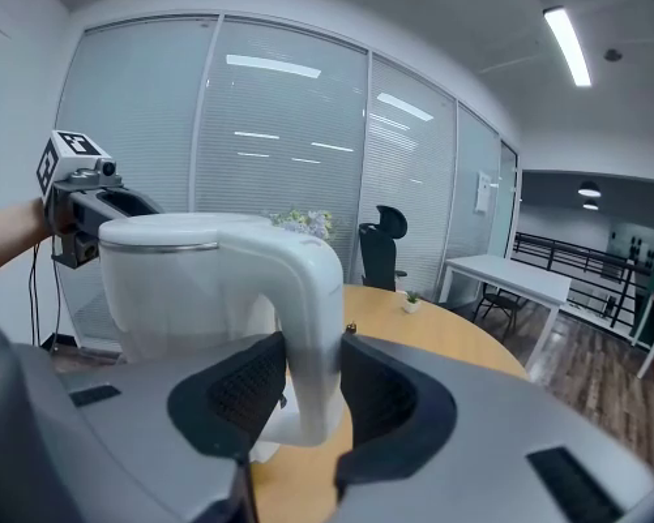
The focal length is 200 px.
[INFO] camera depth of the spot at pixel (364, 243): 1.188 m
[INFO] depth at the spot at pixel (366, 314): 0.723 m
[INFO] true distance the spot at pixel (300, 115) to the spot at pixel (364, 243): 0.896 m
[INFO] farther item, the spot at pixel (462, 128) vs the spot at pixel (477, 346): The spot at pixel (462, 128)
[INFO] the spot at pixel (478, 334) camera distance: 0.603 m
[INFO] farther one between the spot at pixel (457, 95) and the spot at pixel (300, 115): The spot at pixel (457, 95)
[INFO] estimated 3D distance, the spot at pixel (366, 314) to the spot at pixel (462, 128): 2.197 m
